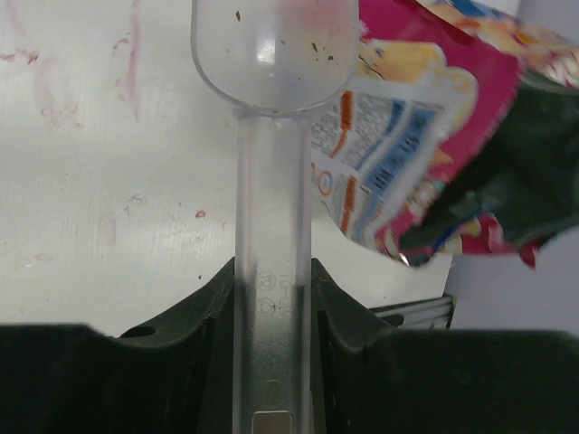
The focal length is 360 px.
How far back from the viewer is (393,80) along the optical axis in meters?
0.26

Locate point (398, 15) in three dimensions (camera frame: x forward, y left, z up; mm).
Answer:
(259, -79, 152)

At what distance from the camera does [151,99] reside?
1.171ft

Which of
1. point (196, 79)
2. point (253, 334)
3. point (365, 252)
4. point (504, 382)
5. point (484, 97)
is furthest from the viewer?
point (365, 252)

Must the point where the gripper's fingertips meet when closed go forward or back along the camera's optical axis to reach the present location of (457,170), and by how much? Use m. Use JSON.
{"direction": "forward", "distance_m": 0.083}

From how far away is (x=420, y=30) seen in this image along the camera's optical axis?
25.0 centimetres

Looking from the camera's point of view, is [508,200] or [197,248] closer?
[508,200]

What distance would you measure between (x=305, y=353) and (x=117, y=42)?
0.35 metres

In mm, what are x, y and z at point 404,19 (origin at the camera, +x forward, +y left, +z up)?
(256, -82, 148)

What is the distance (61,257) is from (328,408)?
35.9 centimetres

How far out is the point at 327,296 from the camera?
3.98 inches

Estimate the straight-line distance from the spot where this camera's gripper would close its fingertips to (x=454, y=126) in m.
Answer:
0.17

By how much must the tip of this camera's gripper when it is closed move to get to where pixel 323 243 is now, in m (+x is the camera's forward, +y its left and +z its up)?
(0.401, -0.055, -0.016)

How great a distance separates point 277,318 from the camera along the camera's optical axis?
4.29 inches

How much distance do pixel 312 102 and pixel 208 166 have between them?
12.01 inches

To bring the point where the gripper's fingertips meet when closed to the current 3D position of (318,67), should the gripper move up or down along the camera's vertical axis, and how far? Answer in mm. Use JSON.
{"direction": "up", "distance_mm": 73}

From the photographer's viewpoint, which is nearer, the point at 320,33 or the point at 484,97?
the point at 320,33

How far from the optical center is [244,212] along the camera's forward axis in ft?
0.40

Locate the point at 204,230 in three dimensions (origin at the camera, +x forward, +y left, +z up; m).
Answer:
(0.426, 0.105, -0.010)

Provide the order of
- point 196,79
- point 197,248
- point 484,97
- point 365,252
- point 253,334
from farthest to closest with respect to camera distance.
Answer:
1. point 365,252
2. point 197,248
3. point 196,79
4. point 484,97
5. point 253,334

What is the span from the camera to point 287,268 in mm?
117

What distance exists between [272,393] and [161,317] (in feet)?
0.13

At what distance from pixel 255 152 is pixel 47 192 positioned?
291 millimetres

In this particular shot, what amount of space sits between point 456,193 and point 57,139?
33.8cm

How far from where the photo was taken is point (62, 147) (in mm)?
322

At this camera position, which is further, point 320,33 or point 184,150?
point 184,150

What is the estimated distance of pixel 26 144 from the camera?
1.004 feet
